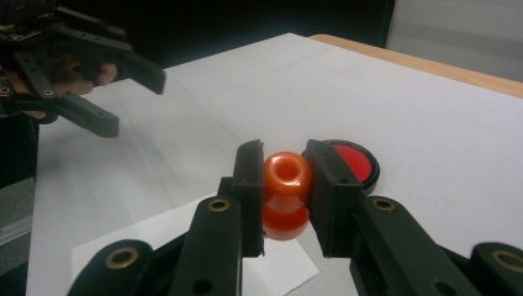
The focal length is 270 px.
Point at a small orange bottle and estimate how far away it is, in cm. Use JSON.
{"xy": [285, 167], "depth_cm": 9.5}
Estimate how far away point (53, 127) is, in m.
0.352
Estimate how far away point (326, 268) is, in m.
0.174
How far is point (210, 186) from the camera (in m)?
0.244
